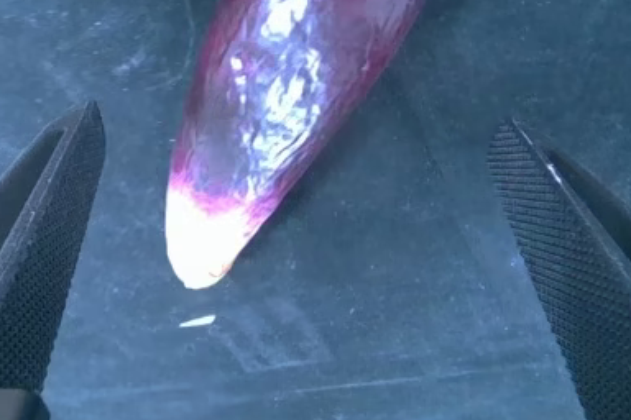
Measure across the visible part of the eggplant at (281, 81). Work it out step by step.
Physical span ≈ 4.0 cm
Edge pixels: (207, 39), (345, 117)
Apparent span = √((345 − 207)² + (117 − 39)²) = 159 px
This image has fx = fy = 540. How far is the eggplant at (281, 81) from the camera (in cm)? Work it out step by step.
Depth = focal length × physical span / apparent span = 540 × 4.0 / 159 = 13.6 cm
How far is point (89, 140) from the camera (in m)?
0.123
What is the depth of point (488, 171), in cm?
17.4
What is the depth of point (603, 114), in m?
0.154
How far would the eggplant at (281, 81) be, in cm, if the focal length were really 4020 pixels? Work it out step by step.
Depth = focal length × physical span / apparent span = 4020 × 4.0 / 159 = 101.1 cm
